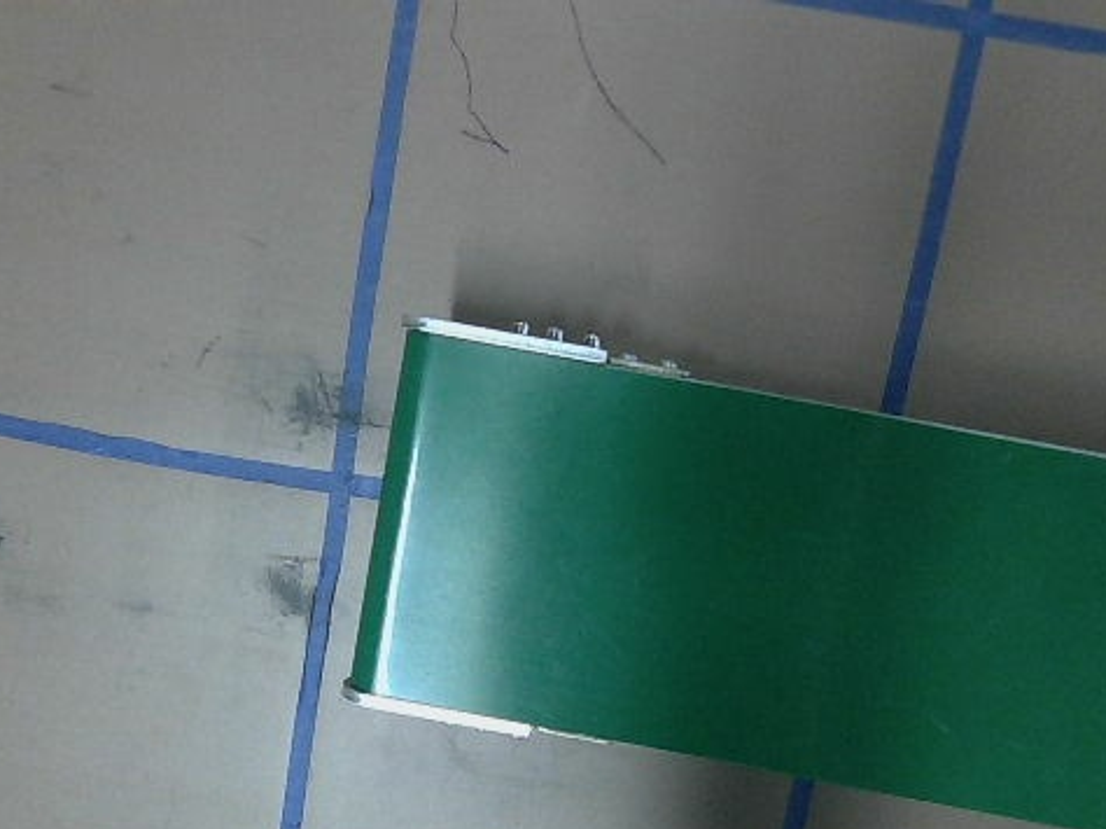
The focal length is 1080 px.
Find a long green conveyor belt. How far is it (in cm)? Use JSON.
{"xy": [829, 594], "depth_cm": 42.4}
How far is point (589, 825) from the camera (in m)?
0.523
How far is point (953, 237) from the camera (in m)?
0.469
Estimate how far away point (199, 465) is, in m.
0.507
